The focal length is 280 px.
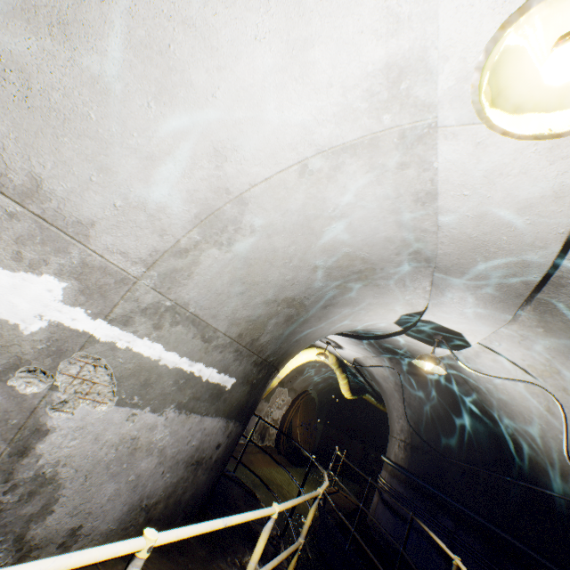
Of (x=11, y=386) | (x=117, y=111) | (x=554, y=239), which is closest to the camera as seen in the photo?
(x=117, y=111)

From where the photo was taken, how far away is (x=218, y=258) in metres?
2.58

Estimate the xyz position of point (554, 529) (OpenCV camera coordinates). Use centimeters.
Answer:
(357, 324, 377)

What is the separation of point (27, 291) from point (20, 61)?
4.02 ft

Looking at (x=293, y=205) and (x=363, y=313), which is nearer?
(x=293, y=205)

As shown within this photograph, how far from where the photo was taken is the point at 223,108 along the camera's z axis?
1.77 m

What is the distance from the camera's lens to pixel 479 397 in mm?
5098

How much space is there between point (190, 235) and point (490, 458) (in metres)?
6.26

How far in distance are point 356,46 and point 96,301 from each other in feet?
7.61

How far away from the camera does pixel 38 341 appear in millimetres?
1884

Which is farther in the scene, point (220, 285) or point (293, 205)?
point (220, 285)

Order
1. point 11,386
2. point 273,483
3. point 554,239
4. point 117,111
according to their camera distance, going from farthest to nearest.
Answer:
point 273,483 → point 554,239 → point 11,386 → point 117,111

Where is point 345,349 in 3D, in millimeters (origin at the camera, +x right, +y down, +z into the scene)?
(1730, 1859, 8203)

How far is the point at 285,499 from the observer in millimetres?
9289

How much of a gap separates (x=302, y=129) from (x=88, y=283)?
183 centimetres

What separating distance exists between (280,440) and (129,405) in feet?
36.6

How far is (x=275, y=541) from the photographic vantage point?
4340 millimetres

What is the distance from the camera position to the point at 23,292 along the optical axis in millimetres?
1753

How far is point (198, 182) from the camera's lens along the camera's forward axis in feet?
6.76

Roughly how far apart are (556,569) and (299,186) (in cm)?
545

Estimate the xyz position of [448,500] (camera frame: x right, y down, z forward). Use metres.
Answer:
(3.16, 4.17, 5.51)

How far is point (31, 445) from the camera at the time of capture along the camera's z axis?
200cm

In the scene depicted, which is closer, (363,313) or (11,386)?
(11,386)
